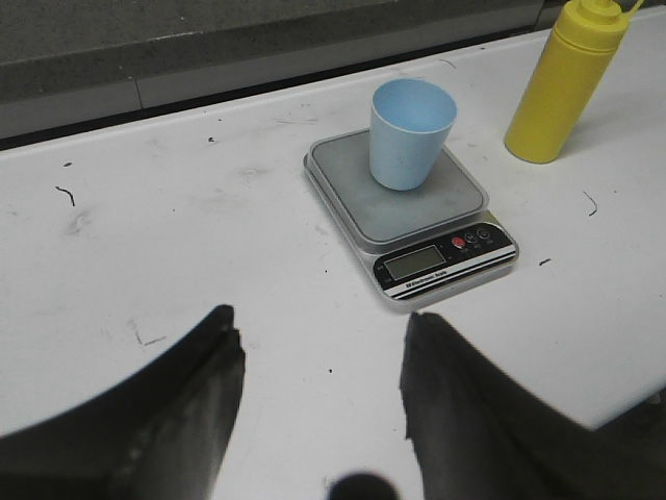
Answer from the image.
Operator: The gripper's maximum opening is 0.11 metres. Is the cup too wide to go between the fingers?
Robot: nope
Operator: Seen from the wrist camera, is moving the bottle toward the cup a move to the right or to the left?
Robot: left
Operator: To place the scale at (429, 242) at the bottle, which direction across the image would it travel, left or right?
Robot: right
Operator: On screen, must the bottle move down or up to reach the cup?
Robot: down
Operator: I need the image direction: is the bottle up or down from the scale at (429, 242) in this shot?
Robot: up
